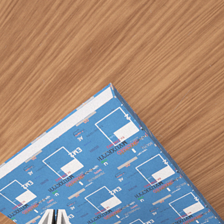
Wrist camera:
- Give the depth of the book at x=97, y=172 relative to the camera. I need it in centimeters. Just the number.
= 20.3
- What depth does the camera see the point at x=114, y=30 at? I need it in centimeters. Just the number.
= 17.7
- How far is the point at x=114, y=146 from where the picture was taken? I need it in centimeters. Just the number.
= 19.2
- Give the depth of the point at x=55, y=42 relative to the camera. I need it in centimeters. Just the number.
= 17.6
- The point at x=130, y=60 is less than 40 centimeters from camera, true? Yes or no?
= Yes.
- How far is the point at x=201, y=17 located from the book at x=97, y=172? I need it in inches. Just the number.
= 5.7
